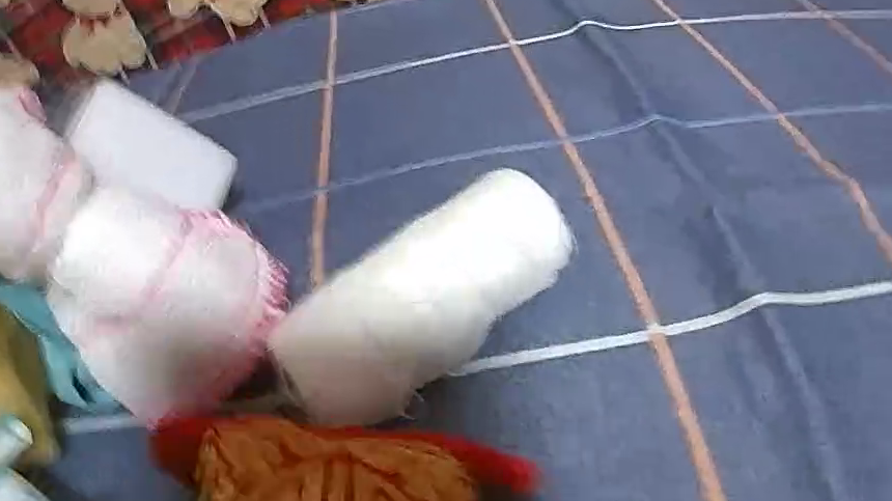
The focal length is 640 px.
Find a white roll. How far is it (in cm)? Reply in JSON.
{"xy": [411, 311], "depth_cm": 13.6}
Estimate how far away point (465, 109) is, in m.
0.24
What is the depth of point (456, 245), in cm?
14.1
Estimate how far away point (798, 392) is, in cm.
11.8
